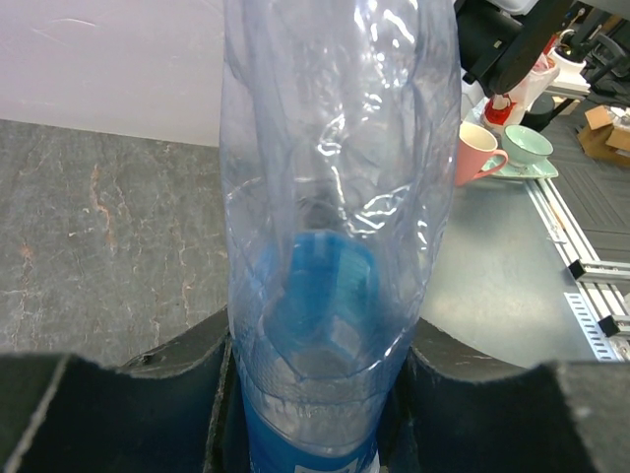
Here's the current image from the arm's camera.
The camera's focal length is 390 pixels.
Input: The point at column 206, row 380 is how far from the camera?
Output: 4.0 cm
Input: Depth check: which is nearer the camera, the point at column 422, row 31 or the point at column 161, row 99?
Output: the point at column 422, row 31
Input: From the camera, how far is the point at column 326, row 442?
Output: 7.9 cm
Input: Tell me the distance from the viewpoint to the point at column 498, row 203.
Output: 78.2 cm
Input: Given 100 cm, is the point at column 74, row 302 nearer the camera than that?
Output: yes
